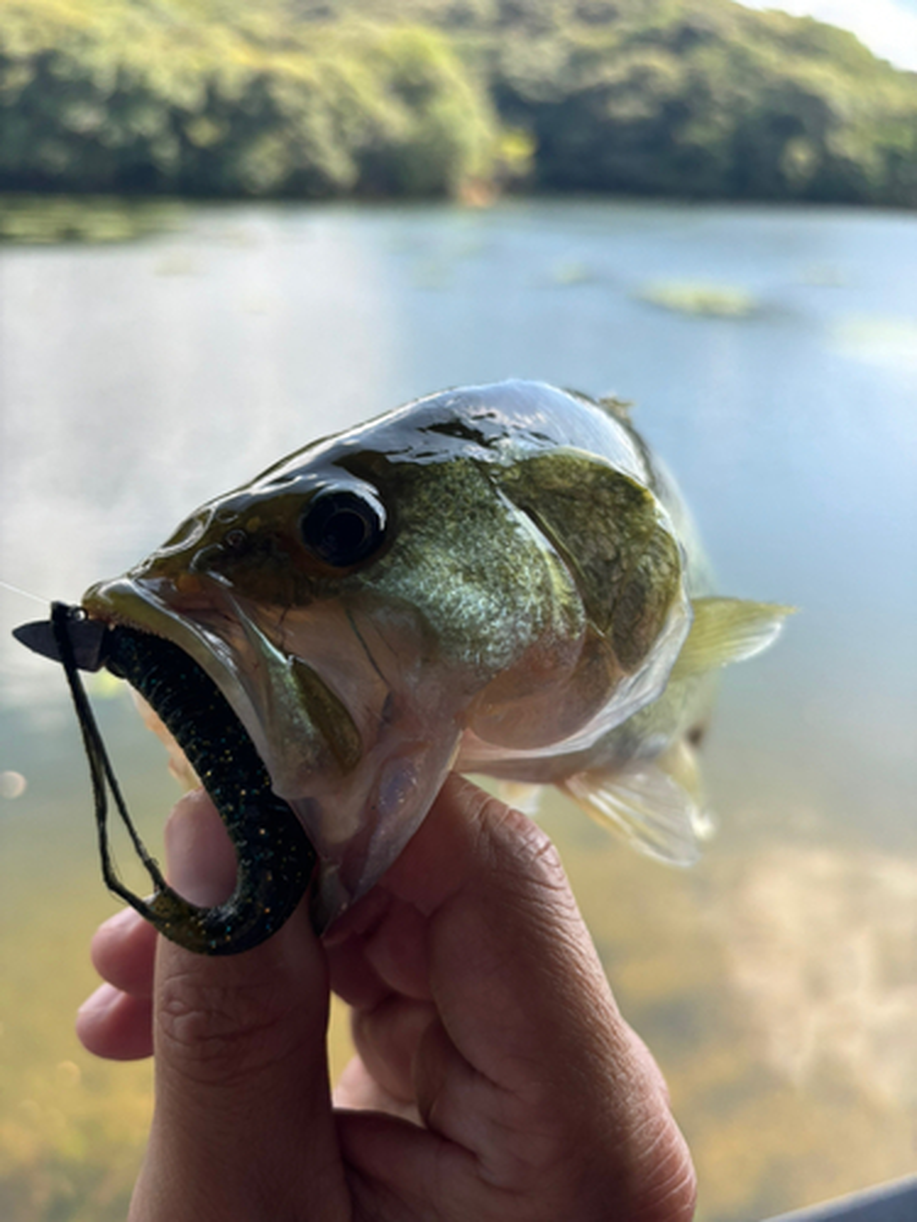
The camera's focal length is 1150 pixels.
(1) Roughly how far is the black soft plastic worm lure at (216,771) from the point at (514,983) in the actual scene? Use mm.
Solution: About 72 millimetres
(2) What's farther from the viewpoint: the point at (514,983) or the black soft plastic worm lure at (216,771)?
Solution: The point at (514,983)
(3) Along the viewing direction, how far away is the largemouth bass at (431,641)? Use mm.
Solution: About 161 millimetres
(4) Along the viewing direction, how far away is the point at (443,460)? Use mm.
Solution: About 172 millimetres
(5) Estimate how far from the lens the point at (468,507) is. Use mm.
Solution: About 170 millimetres
